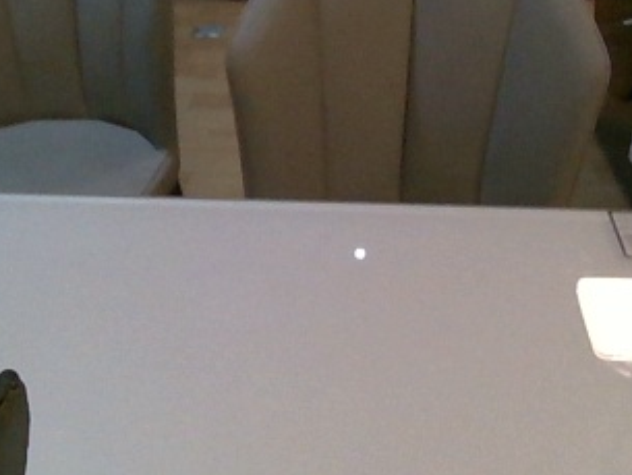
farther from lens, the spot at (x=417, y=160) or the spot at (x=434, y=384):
spot at (x=417, y=160)
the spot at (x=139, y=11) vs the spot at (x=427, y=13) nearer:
spot at (x=427, y=13)
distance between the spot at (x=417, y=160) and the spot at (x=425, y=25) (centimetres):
16.7
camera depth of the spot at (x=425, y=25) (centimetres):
100.0
